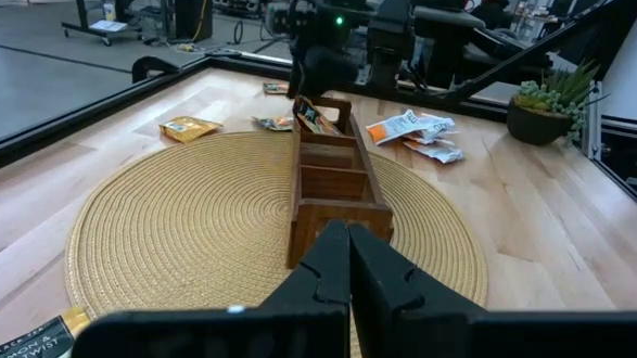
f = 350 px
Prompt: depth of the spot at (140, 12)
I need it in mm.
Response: 3584 mm

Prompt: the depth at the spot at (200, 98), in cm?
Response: 58.4 cm

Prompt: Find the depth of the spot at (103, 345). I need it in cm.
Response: 3.6 cm

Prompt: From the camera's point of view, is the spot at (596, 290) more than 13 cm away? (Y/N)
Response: Y

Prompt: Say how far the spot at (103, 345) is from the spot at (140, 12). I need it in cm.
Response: 434.9 cm

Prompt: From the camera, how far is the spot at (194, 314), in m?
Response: 0.036 m

